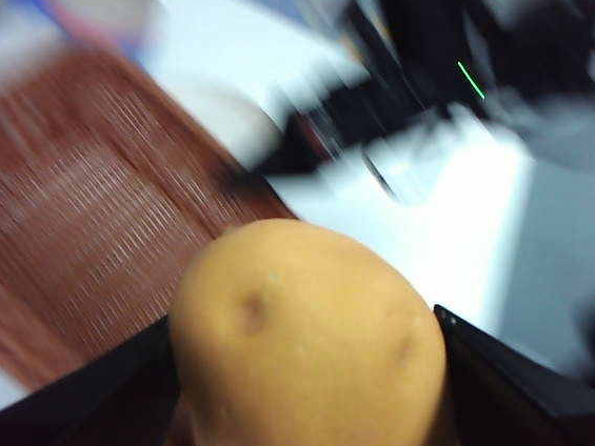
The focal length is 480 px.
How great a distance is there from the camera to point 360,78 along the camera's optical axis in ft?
0.933

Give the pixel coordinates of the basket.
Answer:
(82, 215)

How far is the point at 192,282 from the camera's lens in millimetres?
102

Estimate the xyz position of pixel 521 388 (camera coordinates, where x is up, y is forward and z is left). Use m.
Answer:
(-0.030, 0.085, -0.040)

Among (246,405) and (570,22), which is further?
(570,22)

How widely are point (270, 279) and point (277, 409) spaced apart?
0.024m

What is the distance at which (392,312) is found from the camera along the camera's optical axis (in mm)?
96

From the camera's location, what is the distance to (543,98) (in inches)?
10.66

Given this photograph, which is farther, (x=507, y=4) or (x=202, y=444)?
(x=507, y=4)

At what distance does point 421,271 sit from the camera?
58.4 centimetres

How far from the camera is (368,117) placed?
287 mm

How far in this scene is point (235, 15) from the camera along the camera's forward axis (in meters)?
0.973

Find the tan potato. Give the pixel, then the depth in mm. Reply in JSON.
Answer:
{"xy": [313, 372], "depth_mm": 86}

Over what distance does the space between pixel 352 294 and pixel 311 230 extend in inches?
0.76

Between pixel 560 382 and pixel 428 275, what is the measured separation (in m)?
0.510

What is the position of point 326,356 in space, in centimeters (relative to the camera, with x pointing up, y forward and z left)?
(-2.4, 8.7, -0.5)

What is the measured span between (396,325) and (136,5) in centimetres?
72.1

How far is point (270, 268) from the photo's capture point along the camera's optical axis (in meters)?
0.094
